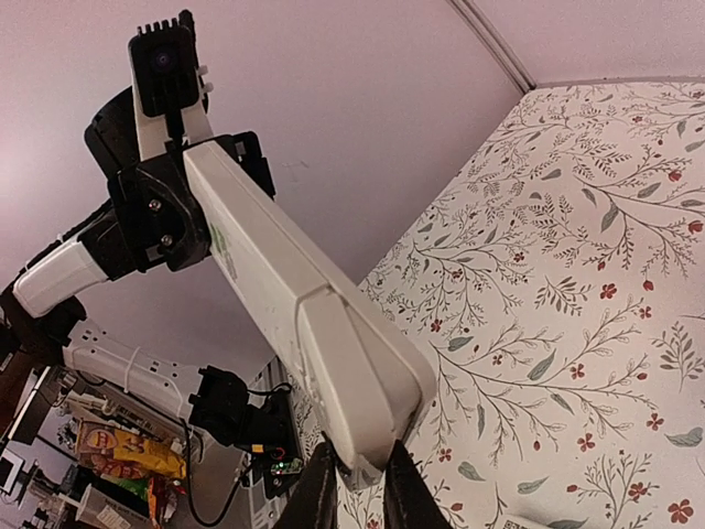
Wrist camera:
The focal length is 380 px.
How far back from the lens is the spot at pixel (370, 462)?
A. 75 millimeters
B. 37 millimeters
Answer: A. 75 millimeters
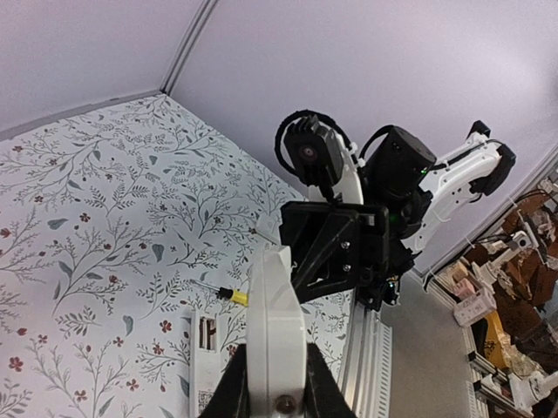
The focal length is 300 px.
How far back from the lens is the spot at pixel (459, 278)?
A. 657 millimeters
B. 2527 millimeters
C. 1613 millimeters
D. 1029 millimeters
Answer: D. 1029 millimeters
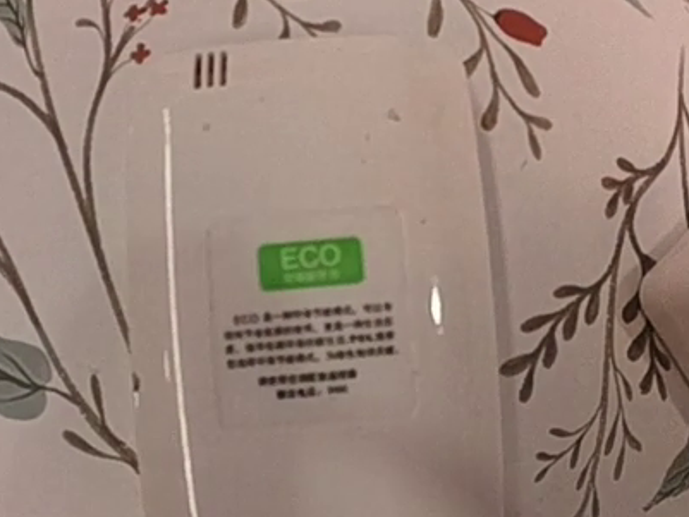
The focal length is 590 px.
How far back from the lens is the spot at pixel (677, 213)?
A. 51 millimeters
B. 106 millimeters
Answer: B. 106 millimeters
